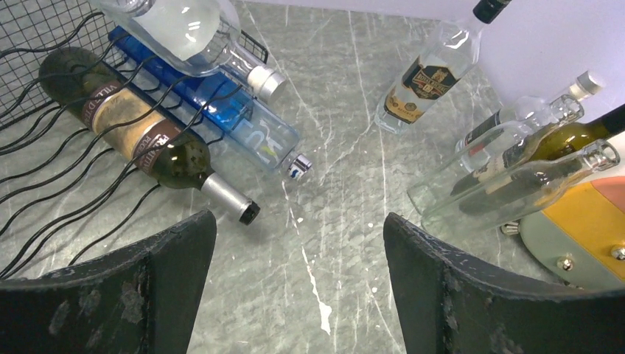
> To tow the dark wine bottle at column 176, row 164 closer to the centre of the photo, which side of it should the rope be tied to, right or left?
right
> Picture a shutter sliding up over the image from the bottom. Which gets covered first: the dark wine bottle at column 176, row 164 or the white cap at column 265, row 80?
the dark wine bottle
